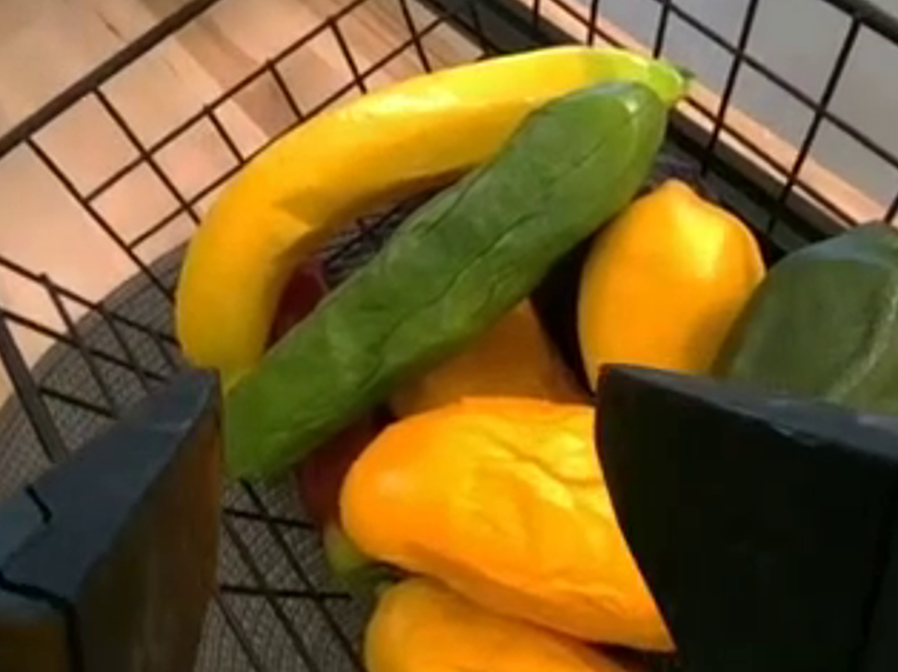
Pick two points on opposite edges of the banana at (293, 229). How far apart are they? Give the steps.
Actual size ≈ 14.0 cm
Edges: (174, 325), (514, 54)
Size in pixels = √((514 − 174)² + (325 − 54)²) = 435 px
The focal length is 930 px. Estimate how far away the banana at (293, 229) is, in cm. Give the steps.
Distance from the camera = focal length × actual size ÷ size in pixels = 930 × 14.0 ÷ 435 = 29.9 cm
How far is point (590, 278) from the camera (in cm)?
25.3
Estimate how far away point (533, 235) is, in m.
0.245
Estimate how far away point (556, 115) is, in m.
0.247
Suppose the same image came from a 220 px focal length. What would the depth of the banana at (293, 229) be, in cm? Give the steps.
Distance from the camera = focal length × actual size ÷ size in pixels = 220 × 14.0 ÷ 435 = 7.1 cm
